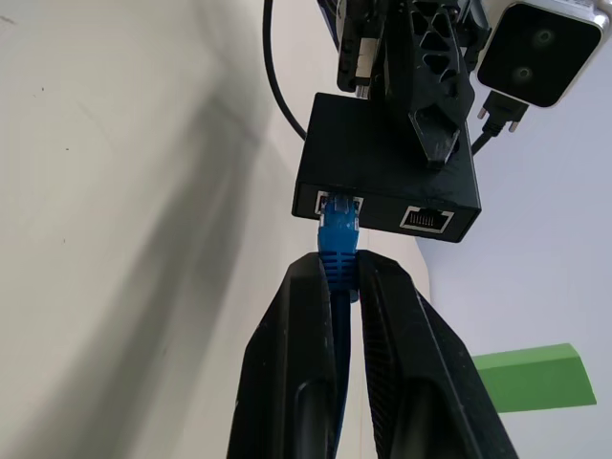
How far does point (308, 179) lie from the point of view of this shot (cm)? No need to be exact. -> approx. 11 centimetres
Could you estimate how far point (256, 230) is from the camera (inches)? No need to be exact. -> approx. 9 inches
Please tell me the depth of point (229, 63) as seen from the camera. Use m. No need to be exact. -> approx. 0.25 metres
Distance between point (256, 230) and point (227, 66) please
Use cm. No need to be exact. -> approx. 11 centimetres
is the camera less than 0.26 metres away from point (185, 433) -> yes
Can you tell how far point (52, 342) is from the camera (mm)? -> approx. 109 millimetres
